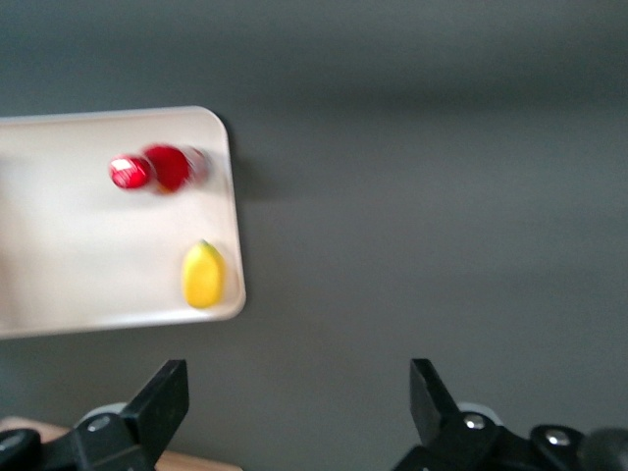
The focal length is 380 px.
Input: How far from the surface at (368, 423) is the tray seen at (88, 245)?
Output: Approximately 0.455 m.
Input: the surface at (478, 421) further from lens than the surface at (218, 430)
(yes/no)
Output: No.
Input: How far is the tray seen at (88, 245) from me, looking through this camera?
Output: Approximately 0.473 m.
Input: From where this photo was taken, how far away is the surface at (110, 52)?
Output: Approximately 0.434 m.
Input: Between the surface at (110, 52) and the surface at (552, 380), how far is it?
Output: Approximately 0.744 m.
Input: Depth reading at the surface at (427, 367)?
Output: Approximately 0.126 m.
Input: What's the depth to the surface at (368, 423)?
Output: Approximately 0.553 m.
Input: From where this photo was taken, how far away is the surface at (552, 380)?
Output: Approximately 0.562 m.
